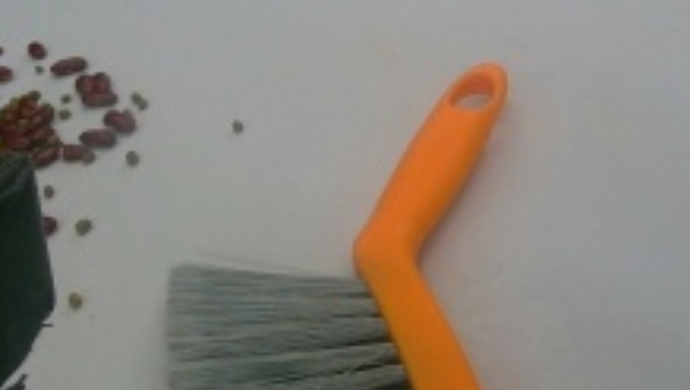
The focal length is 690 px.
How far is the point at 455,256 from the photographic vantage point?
0.732 ft

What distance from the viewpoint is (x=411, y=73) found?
299 mm

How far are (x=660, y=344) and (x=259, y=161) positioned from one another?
0.151 m

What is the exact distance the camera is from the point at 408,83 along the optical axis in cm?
29.4

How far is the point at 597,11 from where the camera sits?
32.4 cm

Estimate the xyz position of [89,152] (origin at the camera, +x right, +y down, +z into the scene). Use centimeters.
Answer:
(-10.3, -1.7, 27.4)

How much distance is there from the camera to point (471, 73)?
270 mm

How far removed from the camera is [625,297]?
0.676ft

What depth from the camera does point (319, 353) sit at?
0.650 feet

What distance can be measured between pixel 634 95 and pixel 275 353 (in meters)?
0.177

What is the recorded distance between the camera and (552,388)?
0.615ft

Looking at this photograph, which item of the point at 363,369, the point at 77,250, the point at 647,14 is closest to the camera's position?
the point at 363,369

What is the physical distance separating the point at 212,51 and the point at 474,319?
0.190m

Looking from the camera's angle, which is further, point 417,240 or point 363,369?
point 417,240

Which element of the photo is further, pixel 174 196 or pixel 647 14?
pixel 647 14

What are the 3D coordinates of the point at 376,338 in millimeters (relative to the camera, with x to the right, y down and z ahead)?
(9, 42, 200)

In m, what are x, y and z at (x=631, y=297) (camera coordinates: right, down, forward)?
(0.085, 0.031, 0.206)

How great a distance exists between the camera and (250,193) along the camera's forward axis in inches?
9.95

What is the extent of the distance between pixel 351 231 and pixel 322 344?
4.8cm

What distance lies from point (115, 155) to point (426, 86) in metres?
0.132

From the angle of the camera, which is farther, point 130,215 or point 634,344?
point 130,215

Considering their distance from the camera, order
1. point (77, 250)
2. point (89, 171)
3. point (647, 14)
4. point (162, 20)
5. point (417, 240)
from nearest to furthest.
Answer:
point (417, 240), point (77, 250), point (89, 171), point (647, 14), point (162, 20)

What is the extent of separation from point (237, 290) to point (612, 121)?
0.157 meters
